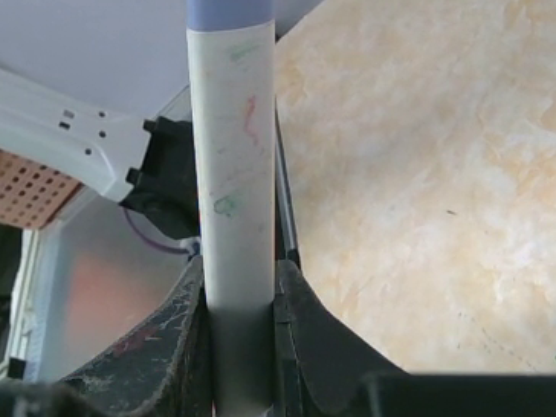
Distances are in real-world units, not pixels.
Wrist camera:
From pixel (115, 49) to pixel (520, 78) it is 53.4 centimeters.
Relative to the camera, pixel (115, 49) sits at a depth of 78.0 centimeters.
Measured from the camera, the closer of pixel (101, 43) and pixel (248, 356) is pixel (248, 356).
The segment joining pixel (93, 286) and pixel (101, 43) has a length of 32.3 centimeters.
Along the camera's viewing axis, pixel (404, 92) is 52.2 centimeters out.
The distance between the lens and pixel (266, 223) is 9.9 centimeters.
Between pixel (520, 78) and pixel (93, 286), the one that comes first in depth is pixel (520, 78).
